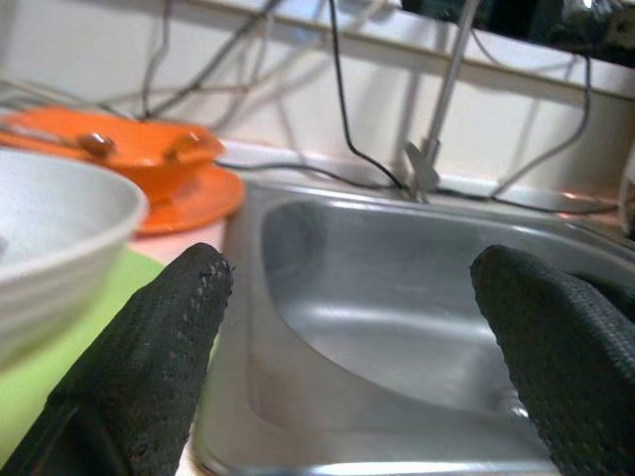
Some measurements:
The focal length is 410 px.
| lens-to-surface at x=441, y=60 distance | 55.6 cm |
| lens-to-chrome tap at x=430, y=150 distance | 54.0 cm |
| lens-to-surface at x=297, y=425 distance | 16.0 cm |
| lens-to-surface at x=12, y=83 distance | 47.1 cm |
| lens-to-surface at x=360, y=335 distance | 52.7 cm |
| lens-to-surface at x=510, y=79 distance | 58.1 cm |
| the surface at x=286, y=270 z distance from camera | 48.2 cm |
